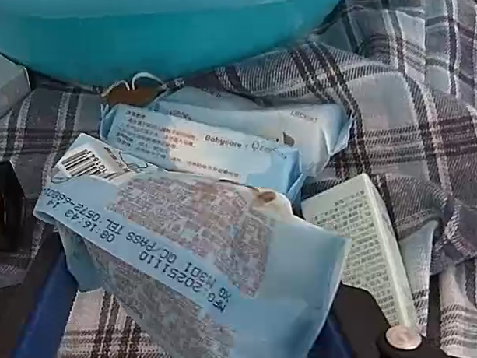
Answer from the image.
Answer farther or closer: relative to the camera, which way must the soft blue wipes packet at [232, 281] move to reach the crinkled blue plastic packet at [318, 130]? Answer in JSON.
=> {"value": "farther"}
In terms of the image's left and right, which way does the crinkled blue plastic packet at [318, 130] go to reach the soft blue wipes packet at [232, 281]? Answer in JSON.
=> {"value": "left"}
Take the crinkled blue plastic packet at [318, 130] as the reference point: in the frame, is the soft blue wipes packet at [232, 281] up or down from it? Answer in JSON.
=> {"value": "down"}
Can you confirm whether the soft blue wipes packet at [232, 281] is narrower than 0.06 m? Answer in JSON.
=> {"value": true}
